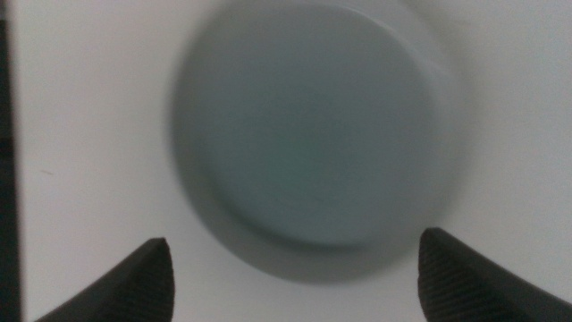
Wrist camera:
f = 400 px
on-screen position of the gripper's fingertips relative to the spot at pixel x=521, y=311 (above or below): Above.
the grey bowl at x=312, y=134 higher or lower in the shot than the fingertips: Higher.
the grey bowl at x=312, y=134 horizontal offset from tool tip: Right 1.3 centimeters.
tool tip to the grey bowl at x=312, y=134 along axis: 15.0 centimeters.
